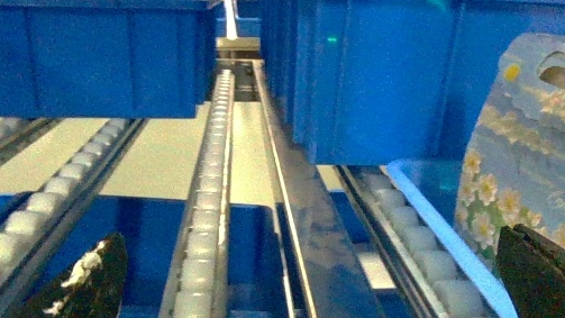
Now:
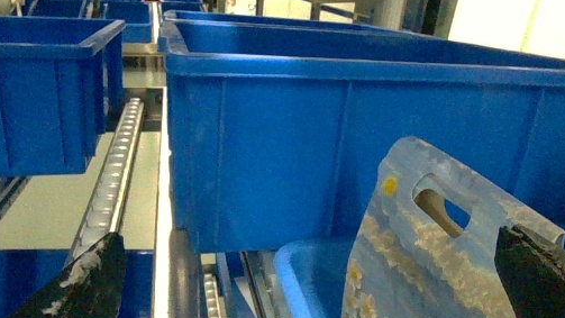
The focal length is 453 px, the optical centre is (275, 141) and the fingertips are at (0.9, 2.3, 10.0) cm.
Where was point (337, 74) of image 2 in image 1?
out of view
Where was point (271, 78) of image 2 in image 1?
out of view
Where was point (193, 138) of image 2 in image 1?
[318, 53]
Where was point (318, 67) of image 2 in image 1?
out of view
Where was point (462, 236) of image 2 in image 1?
out of view
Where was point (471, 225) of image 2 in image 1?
out of view
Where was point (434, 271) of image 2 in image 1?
[561, 127]
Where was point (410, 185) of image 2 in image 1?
[534, 66]
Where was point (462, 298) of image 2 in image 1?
out of view
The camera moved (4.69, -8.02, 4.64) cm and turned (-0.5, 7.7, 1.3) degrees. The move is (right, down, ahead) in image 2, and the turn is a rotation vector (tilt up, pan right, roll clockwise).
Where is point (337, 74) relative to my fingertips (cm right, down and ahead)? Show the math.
Same point in image 1: out of view, so can't triangulate
Estimated depth ≈ 35.2 cm
Right of the camera = (x − centre x) × depth ÷ focal length = (337 − 275) × 35.2 ÷ 453 = 4.8 cm
Down from the camera = (y − centre y) × depth ÷ focal length = (74 − 141) × 35.2 ÷ 453 = -5.2 cm
Offset = (right, down, depth) − fingertips = (4.8, -5.2, 35.2) − (0.9, 2.3, 10.0) = (3.9, -7.5, 25.2) cm
If I closed now, would that point be between the fingertips? no
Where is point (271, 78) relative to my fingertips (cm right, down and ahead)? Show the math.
Same point in image 1: out of view, so can't triangulate
Estimated depth ≈ 34.6 cm
Right of the camera = (x − centre x) × depth ÷ focal length = (271 − 275) × 34.6 ÷ 453 = -0.3 cm
Down from the camera = (y − centre y) × depth ÷ focal length = (78 − 141) × 34.6 ÷ 453 = -4.8 cm
Offset = (right, down, depth) − fingertips = (-0.3, -4.8, 34.6) − (0.9, 2.3, 10.0) = (-1.2, -7.1, 24.6) cm
If I closed now, would that point be between the fingertips? no
